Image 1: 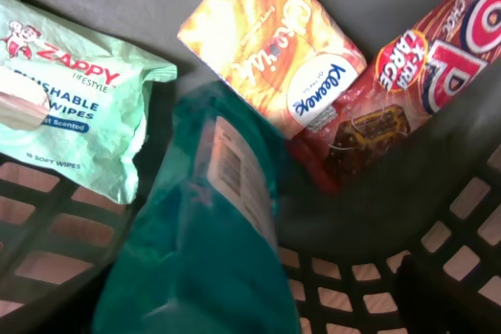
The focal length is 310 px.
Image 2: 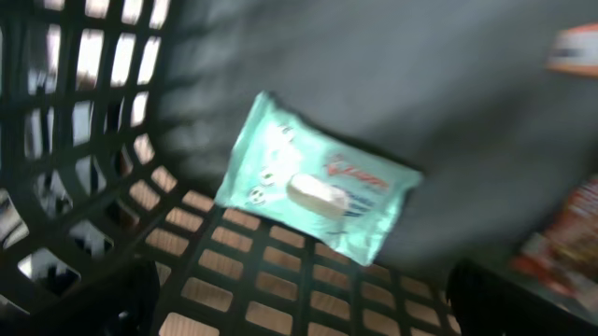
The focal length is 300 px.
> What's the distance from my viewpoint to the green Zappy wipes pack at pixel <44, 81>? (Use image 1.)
130 mm
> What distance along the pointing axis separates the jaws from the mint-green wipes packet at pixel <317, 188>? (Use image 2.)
110 mm
